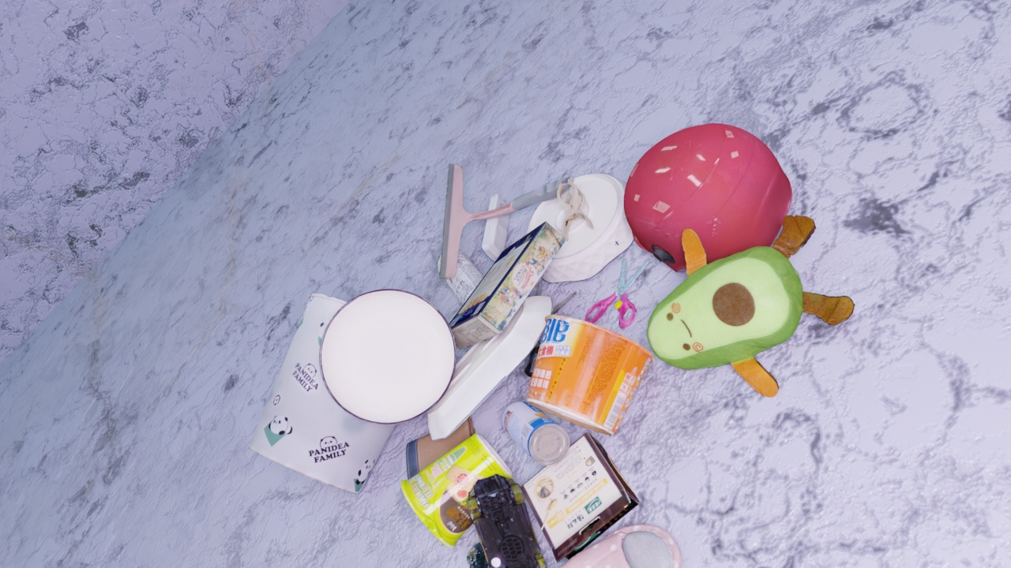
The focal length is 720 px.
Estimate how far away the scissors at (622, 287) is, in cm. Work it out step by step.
Edge pixels: (645, 260), (628, 326)
Real size across the view ~ 9.9 cm
Size in the image = sqrt((645 - 628)**2 + (326 - 260)**2) = 68 px
Distance = focal length * real size / size in the image = 720 * 9.9 / 68 = 104.8 cm
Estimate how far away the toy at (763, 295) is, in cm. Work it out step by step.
Edge pixels: (652, 311), (853, 311)
Real size across the view ~ 24.0 cm
Size in the image = 853 - 652 = 201 px
Distance = focal length * real size / size in the image = 720 * 24.0 / 201 = 86.0 cm
